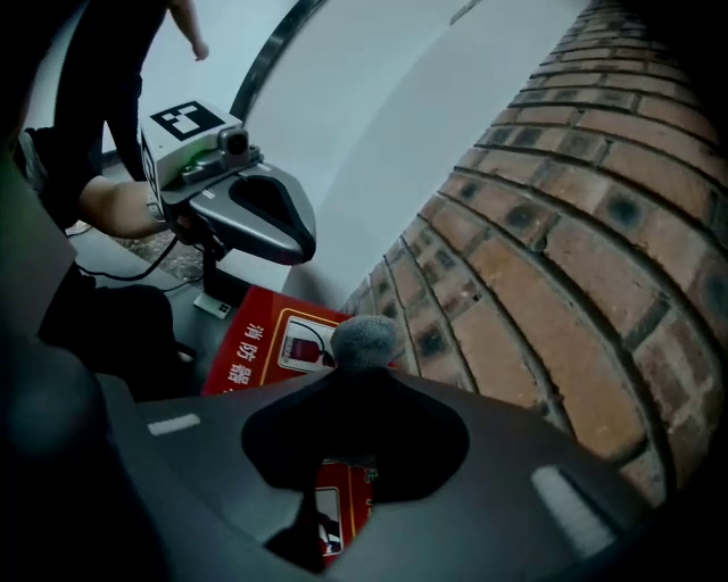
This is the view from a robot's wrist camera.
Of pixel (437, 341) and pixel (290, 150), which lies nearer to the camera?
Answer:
Pixel (437, 341)
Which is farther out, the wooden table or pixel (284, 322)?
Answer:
Not in frame
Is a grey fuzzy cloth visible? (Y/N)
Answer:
Y
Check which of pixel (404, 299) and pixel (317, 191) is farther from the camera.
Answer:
Pixel (317, 191)
